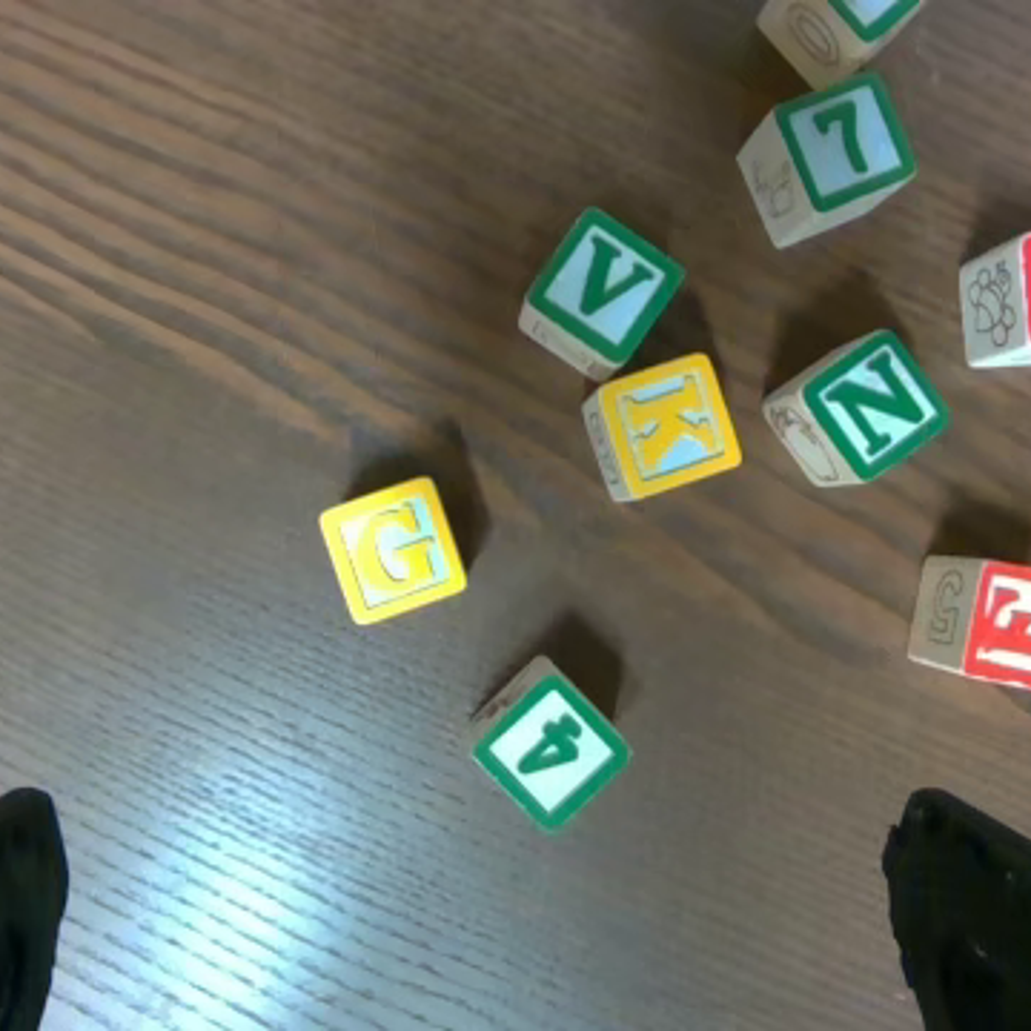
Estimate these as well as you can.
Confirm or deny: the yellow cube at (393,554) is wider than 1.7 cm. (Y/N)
Y
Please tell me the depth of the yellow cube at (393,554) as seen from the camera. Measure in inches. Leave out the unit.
9.1
